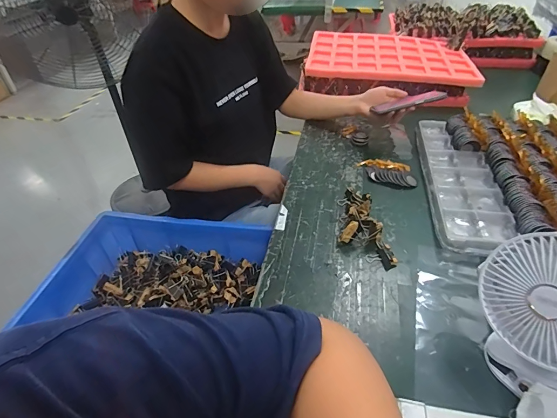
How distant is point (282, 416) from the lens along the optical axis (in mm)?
263

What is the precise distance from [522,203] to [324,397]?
560 millimetres

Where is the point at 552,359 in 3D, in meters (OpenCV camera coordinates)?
(0.297, 0.163, 0.371)

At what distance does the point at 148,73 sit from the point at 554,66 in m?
1.059

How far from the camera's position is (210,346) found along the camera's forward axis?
245 mm

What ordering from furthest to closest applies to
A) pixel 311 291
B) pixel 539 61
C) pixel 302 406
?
1. pixel 539 61
2. pixel 311 291
3. pixel 302 406

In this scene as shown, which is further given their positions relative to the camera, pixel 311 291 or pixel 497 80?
pixel 497 80

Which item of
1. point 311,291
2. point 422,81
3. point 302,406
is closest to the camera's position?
point 302,406

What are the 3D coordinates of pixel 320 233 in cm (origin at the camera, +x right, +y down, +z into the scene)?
(7.8, 4.6, 63.9)

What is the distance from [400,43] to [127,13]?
1075mm

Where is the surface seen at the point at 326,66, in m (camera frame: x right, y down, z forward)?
(0.144, -0.429, 1.031)

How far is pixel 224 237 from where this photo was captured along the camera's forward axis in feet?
2.609

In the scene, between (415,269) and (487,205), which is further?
(487,205)

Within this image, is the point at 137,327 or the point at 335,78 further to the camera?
the point at 335,78

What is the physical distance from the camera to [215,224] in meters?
0.789

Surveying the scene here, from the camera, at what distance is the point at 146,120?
73.0 centimetres

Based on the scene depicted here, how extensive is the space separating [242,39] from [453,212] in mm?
607

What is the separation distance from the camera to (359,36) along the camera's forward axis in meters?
1.211

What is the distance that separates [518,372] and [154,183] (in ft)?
2.368

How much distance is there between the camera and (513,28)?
121.8cm

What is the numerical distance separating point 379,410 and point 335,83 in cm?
95.2

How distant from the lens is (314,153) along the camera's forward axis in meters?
0.853

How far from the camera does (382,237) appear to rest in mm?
626
